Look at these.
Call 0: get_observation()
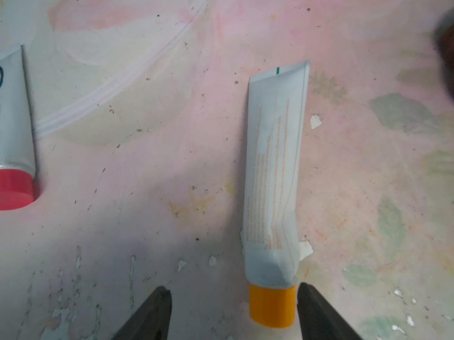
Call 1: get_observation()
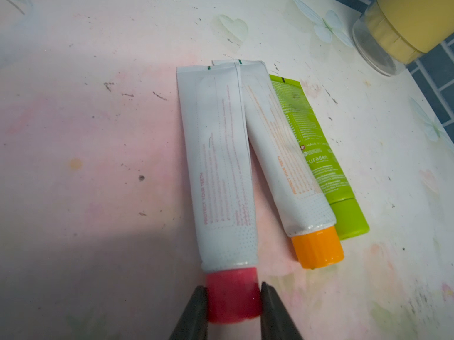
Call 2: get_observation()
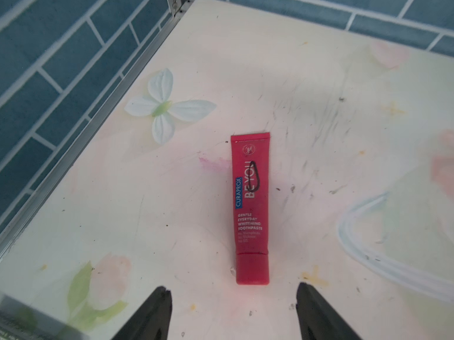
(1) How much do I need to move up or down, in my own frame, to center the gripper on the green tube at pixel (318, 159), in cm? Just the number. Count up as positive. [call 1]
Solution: +2.8
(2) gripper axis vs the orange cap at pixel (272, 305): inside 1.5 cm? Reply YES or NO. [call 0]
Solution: NO.
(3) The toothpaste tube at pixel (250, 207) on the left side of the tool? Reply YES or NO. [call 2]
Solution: NO.
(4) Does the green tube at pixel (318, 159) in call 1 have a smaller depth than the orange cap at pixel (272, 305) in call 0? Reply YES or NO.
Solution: NO.
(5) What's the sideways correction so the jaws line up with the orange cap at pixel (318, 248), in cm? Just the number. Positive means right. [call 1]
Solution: +4.9
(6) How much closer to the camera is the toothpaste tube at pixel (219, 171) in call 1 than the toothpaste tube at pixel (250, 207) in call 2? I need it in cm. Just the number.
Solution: 8.3
